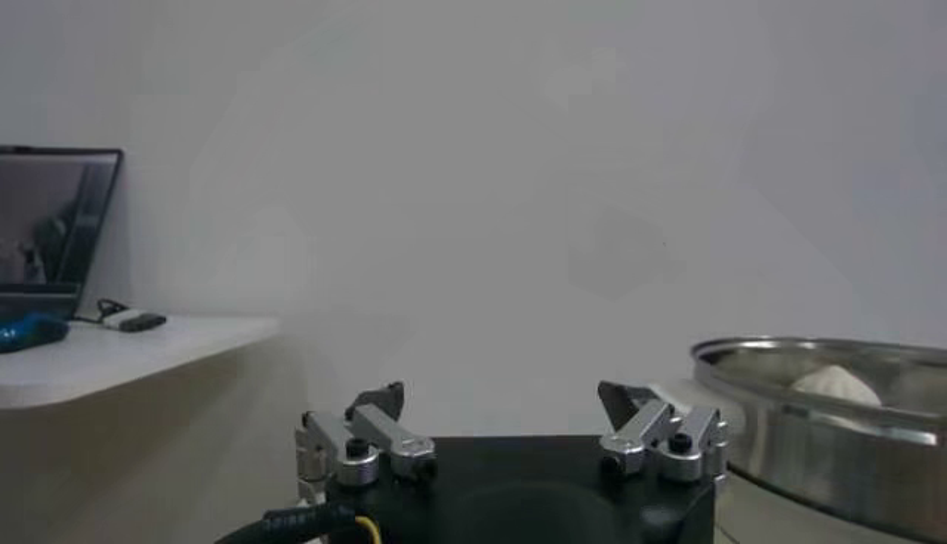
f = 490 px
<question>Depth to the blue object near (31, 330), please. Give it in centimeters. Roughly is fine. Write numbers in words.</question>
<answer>forty-four centimetres</answer>
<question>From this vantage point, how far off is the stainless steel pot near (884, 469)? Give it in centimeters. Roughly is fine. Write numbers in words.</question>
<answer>twenty-eight centimetres</answer>
